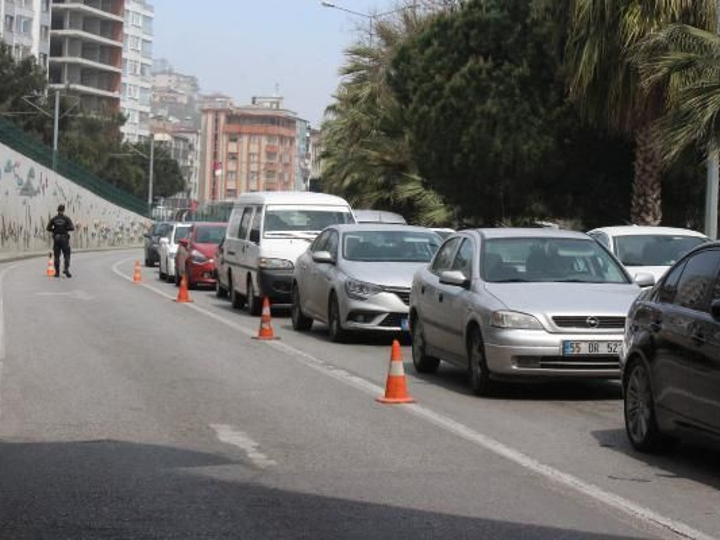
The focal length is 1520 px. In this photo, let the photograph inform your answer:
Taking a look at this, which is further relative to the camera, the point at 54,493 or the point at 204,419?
the point at 204,419

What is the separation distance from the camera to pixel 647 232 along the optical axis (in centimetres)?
2069

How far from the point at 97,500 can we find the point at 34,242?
192 feet

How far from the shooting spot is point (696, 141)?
2222 cm

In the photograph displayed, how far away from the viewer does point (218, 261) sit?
96.2 feet

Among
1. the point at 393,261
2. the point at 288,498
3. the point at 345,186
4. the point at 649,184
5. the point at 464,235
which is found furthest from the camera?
the point at 345,186

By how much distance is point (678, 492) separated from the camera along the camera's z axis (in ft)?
29.1

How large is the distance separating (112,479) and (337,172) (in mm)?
47525

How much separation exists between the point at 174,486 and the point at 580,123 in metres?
28.2

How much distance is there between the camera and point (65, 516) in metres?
7.75

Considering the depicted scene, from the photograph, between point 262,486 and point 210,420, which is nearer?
point 262,486

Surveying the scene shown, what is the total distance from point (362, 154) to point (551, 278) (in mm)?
35635

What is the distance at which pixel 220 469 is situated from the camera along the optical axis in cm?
942

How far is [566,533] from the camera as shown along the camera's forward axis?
24.4 ft

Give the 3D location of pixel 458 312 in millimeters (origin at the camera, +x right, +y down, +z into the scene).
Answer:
(929, 401, 14286)

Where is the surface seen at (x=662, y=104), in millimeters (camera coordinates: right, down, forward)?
(6159, -3368, 30840)

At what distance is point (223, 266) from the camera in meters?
28.5

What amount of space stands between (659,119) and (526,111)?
7.99 meters

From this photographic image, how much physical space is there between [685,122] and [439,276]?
7762 millimetres

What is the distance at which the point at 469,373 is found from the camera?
1400cm

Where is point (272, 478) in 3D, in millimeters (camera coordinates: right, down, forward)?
(-527, 1252, 9095)

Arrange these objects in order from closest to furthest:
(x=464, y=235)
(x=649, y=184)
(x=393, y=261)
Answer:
(x=464, y=235)
(x=393, y=261)
(x=649, y=184)

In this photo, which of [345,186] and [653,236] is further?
[345,186]
